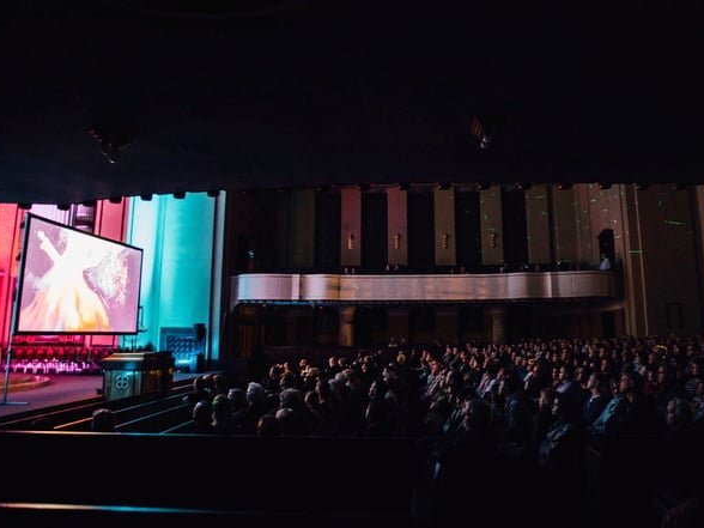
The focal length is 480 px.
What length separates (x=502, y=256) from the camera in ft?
81.0

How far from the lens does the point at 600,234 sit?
20023 millimetres

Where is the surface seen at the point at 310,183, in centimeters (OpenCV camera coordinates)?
(-49, -97, 594)

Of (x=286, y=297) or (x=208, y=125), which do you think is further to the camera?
(x=286, y=297)

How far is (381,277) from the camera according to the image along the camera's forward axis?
67.5 feet

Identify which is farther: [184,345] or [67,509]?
[184,345]

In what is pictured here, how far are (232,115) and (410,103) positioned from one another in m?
1.50

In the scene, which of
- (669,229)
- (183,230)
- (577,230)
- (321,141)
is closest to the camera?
(321,141)

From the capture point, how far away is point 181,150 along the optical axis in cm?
500

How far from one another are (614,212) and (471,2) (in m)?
19.2

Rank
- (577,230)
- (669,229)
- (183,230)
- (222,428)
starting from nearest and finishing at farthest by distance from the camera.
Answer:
(222,428)
(669,229)
(183,230)
(577,230)

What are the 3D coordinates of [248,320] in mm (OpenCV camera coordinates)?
(-4486, 2474, 21716)

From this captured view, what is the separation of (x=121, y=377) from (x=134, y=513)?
6354mm

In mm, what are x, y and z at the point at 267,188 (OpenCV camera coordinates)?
(-1040, -942, 6167)

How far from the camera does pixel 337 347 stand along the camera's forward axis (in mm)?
18422

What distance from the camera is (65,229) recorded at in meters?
8.06

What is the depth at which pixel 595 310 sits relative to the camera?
2143 cm

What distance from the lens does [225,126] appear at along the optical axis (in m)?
4.41

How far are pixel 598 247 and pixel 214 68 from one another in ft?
69.7

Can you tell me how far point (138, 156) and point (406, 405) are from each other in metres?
4.25

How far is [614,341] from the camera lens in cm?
1341

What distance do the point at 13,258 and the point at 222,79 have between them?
52.9 feet

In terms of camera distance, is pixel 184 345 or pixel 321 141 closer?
pixel 321 141
